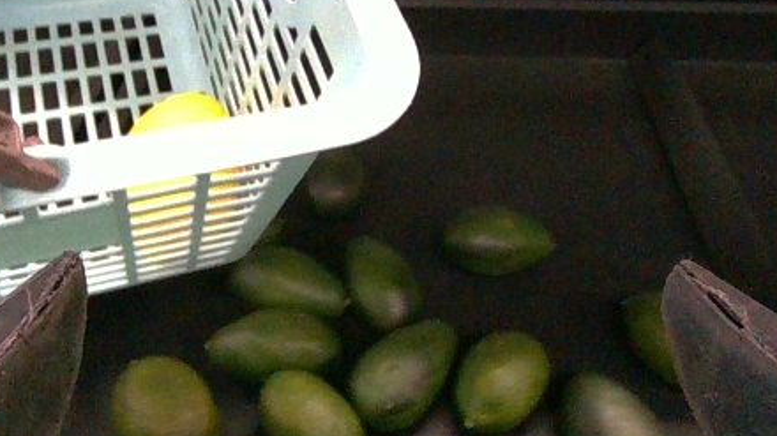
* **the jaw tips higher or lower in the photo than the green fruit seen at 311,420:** higher
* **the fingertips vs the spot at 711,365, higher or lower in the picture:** higher
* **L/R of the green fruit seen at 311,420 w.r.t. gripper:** left
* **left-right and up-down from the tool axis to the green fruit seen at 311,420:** left 1.1 centimetres; down 27.8 centimetres
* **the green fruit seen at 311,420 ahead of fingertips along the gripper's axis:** 18.7 centimetres
